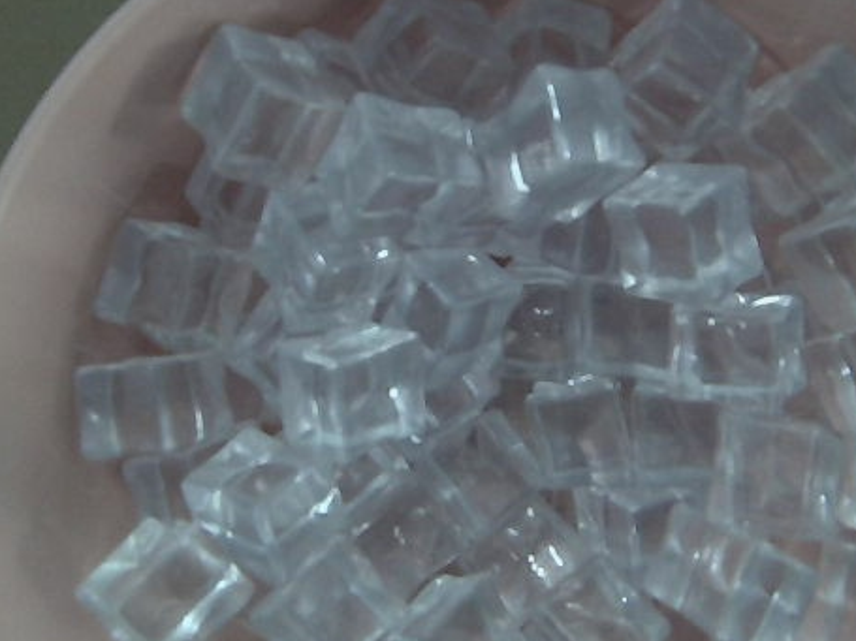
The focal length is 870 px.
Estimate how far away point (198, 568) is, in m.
0.171
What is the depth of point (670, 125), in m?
0.163
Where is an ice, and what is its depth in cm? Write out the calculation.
Location: (166, 589)
Endpoints: (117, 547), (209, 636)
Size in the image = √((209 − 117)² + (636 − 547)²) = 128 px
True size ≈ 2.5 cm
Depth = focal length × true size / size in the image = 870 × 2.5 / 128 = 17.0 cm
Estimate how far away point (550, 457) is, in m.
0.190
